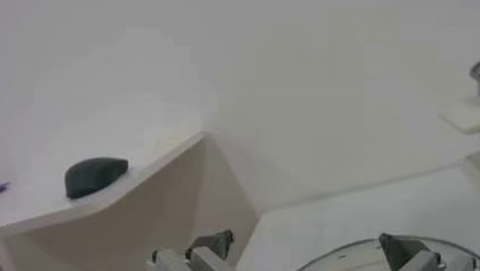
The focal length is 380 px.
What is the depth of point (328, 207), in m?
0.723
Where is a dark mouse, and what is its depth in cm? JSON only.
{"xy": [93, 172], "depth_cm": 53.0}
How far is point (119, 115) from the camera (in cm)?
80.3
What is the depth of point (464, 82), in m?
0.661
